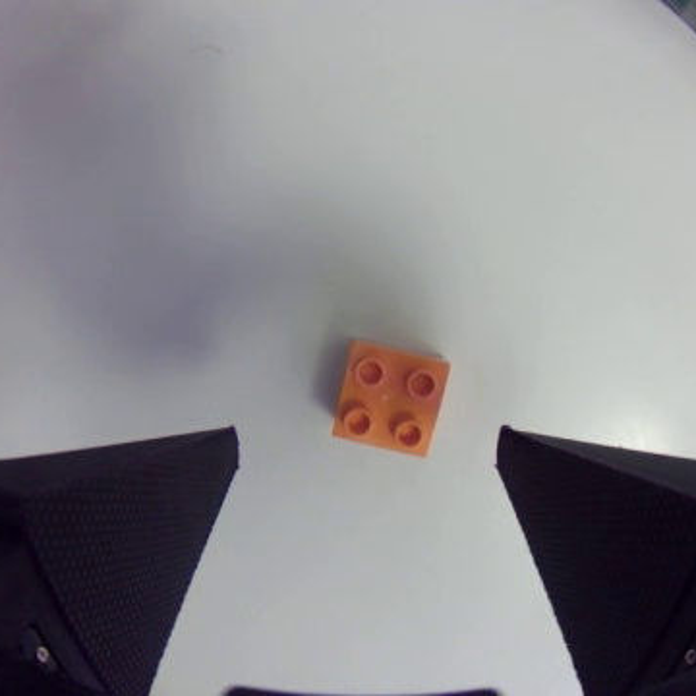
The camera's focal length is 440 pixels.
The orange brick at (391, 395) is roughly 3.3 cm across.
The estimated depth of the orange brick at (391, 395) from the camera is 13.5 cm.
